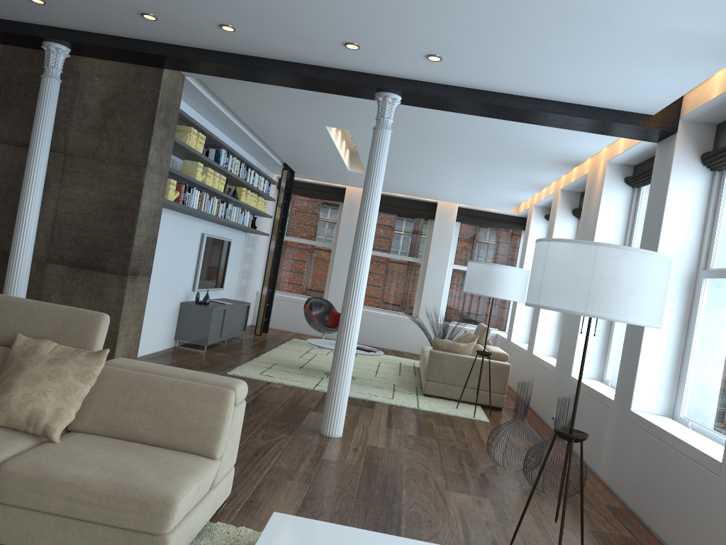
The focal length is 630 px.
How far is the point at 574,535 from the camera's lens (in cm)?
390

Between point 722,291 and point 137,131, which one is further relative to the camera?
point 137,131

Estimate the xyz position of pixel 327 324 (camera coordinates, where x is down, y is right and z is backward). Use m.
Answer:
(0.90, -0.61, -10.91)

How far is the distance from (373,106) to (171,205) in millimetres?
2319

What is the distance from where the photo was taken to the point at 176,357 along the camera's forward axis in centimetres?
762

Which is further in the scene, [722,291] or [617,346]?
[617,346]

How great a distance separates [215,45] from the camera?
509 centimetres

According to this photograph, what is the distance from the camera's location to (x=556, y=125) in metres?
5.34

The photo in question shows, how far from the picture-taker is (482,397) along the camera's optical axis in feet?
25.2

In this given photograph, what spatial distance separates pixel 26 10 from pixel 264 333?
7.31 metres

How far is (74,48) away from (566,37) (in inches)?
163

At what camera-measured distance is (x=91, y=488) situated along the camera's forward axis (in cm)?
253

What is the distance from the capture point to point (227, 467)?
10.8ft

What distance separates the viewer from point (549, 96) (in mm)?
4930

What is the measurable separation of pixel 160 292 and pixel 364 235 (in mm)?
3411

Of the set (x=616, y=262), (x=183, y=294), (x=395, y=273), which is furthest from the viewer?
(x=395, y=273)

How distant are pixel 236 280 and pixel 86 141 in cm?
530

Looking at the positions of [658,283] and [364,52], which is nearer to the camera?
[658,283]

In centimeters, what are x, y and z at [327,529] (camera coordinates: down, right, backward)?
(119, -16, -292)

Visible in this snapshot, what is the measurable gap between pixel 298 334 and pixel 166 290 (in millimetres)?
4743

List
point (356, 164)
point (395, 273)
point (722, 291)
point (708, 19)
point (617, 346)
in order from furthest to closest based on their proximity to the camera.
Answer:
point (395, 273) > point (356, 164) > point (617, 346) > point (722, 291) > point (708, 19)

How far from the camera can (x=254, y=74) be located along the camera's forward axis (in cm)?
536

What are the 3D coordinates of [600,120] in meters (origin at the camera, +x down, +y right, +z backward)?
(-1.21, 1.88, -4.99)
